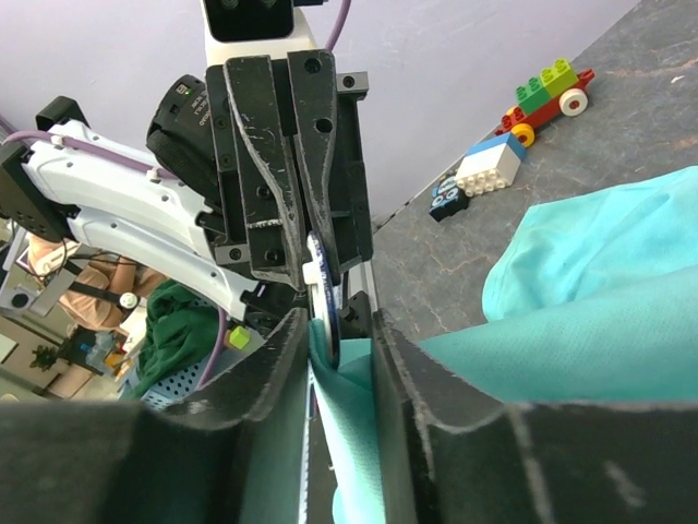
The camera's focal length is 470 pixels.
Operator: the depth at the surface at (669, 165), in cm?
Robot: 38.8
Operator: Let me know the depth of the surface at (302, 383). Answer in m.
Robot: 0.110
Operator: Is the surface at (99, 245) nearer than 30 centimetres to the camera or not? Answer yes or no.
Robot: No.
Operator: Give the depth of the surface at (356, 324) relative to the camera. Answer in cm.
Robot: 57.1
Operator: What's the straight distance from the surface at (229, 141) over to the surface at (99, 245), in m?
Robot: 0.308
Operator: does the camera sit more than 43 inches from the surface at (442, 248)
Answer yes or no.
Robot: No.
